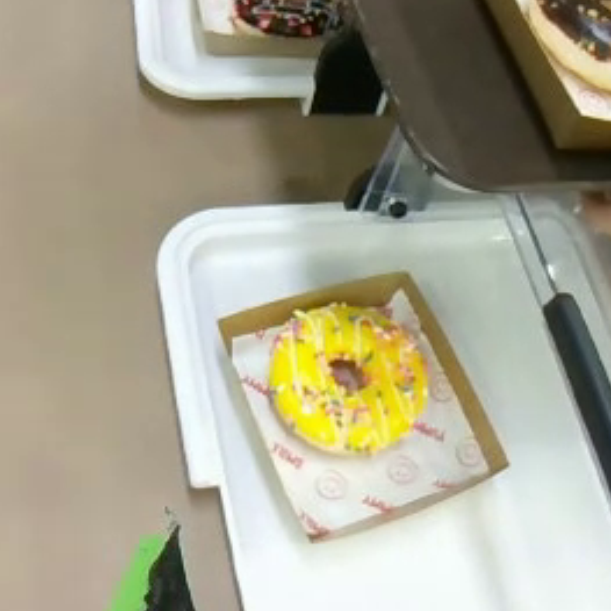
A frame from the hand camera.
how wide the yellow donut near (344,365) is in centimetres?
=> approximately 9.3 cm
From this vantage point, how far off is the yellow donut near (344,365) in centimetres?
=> approximately 48.7 cm
